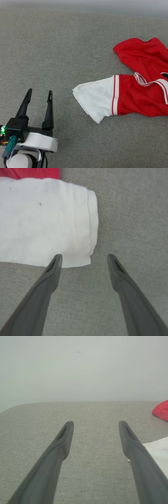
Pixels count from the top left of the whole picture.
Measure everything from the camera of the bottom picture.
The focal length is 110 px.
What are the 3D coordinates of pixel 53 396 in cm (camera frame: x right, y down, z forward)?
(-16.2, -12.6, 64.0)

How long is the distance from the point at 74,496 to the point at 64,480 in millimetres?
31

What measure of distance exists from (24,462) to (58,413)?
0.176 meters

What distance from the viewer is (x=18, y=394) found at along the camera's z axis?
2.188 ft

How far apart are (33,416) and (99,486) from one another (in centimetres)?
29.1

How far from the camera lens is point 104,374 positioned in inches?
20.84

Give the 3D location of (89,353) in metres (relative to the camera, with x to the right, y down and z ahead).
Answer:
(0.021, -0.294, 0.491)

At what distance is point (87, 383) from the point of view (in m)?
0.569

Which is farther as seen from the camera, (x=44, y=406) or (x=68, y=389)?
(x=68, y=389)

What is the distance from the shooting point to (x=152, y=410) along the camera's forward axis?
33.2 centimetres

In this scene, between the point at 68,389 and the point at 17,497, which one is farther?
the point at 68,389

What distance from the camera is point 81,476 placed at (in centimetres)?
19.3

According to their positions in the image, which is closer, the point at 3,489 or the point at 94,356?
the point at 3,489

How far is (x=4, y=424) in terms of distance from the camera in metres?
0.361

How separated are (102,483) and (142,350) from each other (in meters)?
0.528

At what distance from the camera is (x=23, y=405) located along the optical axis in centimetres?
47.2

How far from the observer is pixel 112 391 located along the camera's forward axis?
56.9cm

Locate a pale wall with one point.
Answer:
(101, 368)
